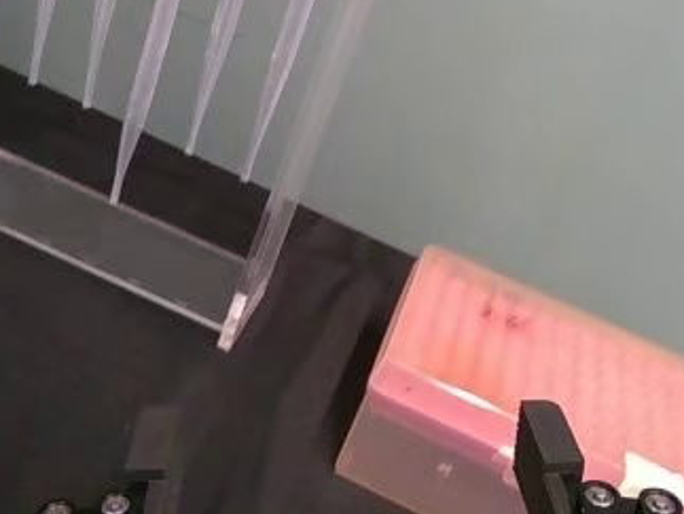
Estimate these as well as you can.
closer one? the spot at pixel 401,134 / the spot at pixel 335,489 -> The spot at pixel 335,489
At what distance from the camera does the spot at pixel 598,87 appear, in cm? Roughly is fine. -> Roughly 64 cm
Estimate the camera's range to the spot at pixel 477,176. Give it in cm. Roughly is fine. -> Roughly 71 cm
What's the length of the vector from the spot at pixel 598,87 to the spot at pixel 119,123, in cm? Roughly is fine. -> Roughly 39 cm
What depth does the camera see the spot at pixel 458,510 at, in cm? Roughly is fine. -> Roughly 29 cm
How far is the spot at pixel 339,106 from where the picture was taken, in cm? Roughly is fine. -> Roughly 71 cm
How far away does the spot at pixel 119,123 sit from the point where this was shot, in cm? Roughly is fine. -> Roughly 42 cm
